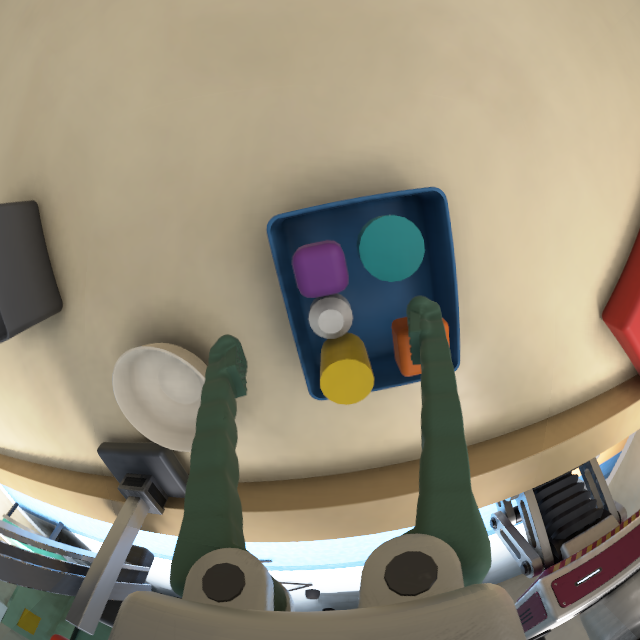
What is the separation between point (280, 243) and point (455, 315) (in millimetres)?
137

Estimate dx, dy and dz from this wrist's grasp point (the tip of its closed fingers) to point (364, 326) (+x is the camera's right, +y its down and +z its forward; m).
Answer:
(0.036, -0.003, 0.086)

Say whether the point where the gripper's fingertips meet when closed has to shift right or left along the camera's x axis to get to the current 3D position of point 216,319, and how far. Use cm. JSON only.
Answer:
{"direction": "left", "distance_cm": 9.7}

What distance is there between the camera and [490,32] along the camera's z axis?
157mm

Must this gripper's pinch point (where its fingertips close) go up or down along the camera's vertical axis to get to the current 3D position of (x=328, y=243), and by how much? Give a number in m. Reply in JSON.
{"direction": "up", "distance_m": 0.051}

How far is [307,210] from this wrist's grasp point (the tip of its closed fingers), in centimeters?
7.7

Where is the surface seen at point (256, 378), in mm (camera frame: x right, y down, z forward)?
(-62, 57, 283)

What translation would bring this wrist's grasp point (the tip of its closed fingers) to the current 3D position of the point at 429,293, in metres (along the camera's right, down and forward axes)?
(0.092, -0.031, 0.073)

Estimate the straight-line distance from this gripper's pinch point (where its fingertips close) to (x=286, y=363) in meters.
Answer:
0.11

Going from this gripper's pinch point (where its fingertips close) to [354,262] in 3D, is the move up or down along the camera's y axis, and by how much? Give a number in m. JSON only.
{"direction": "up", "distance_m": 0.055}

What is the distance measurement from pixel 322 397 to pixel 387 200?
0.534 feet

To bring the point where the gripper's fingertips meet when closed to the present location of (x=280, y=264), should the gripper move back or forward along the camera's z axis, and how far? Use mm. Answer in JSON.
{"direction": "forward", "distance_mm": 22}

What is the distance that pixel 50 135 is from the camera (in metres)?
0.19

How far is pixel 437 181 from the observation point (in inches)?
8.55

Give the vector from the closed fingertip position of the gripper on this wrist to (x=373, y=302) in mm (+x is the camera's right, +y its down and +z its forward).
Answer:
(43, -23, 78)

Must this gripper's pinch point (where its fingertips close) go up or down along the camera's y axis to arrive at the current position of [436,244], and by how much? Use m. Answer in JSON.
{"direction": "up", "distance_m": 0.065}

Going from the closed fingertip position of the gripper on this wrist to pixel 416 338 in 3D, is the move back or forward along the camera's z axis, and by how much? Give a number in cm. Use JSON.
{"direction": "back", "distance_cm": 4.2}

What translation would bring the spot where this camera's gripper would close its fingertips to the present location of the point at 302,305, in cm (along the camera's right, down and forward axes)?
(-1.7, -2.1, 7.9)

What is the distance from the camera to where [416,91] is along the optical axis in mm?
190

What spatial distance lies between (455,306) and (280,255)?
12.8cm
